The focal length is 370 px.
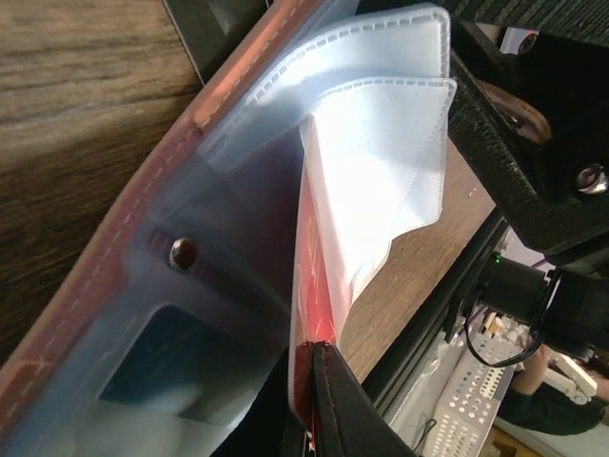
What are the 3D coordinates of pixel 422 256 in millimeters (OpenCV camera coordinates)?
(71, 15, 231)

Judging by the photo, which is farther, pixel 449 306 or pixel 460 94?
pixel 449 306

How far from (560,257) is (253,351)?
0.084 meters

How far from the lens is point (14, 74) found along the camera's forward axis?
0.044 m

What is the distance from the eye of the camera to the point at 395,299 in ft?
0.706

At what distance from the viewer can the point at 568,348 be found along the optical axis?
1.197 feet

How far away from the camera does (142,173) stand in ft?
0.195

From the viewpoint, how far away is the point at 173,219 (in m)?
0.063

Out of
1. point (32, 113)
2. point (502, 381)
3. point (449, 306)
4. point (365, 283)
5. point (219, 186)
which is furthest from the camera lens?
point (502, 381)

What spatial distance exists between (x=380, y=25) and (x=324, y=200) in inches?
1.43

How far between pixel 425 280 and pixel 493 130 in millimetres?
190

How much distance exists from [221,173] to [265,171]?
0.034 feet

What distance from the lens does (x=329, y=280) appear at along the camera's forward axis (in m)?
0.099

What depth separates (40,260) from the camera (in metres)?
0.054

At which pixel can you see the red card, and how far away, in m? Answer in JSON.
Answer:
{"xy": [314, 276], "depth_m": 0.087}

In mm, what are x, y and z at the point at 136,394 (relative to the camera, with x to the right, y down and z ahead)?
(-33, 31, 71)

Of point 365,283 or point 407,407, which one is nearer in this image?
point 365,283

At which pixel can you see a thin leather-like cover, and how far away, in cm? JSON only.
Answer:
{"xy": [114, 257], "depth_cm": 5.7}

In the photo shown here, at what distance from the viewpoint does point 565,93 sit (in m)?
0.101
